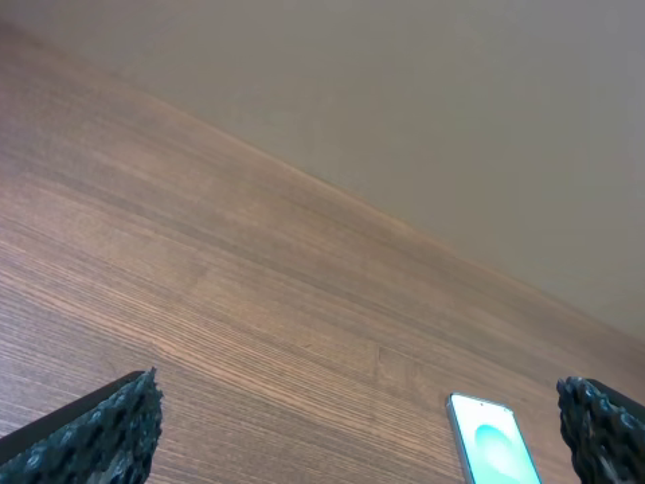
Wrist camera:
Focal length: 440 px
The sideways and vertical offset from the gripper's axis to the phone is 10 centimeters to the right and 23 centimeters down.
In camera coordinates, the phone has a depth of 35 centimeters.
